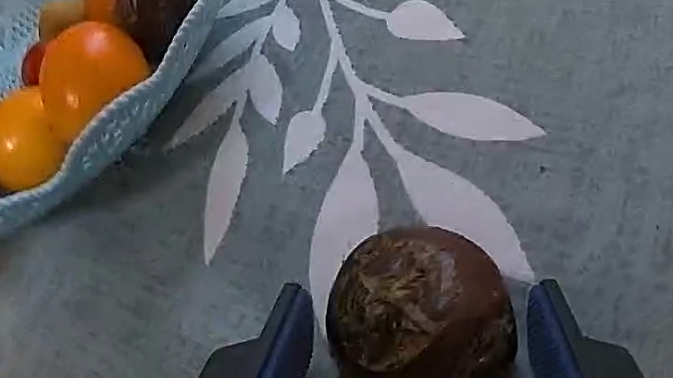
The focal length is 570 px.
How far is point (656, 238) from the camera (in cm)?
12.9
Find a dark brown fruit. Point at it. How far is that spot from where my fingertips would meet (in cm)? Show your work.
Where the fingertips would meet: at (425, 307), depth ≈ 12.9 cm
Dark brown fruit: at (422, 323), depth ≈ 10.4 cm
Forward = object depth - fingertip depth = 10.4 - 12.9 = -2.5 cm
Right of the fingertips ≈ -0.1 cm
Down from the fingertips ≈ -0.4 cm
Total distance = √(forward² + right² + down²) = √((-2.5)² + (-0.1)² + (-0.4)²) = 2.5 cm
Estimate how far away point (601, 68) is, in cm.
16.4
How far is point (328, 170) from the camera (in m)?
0.161
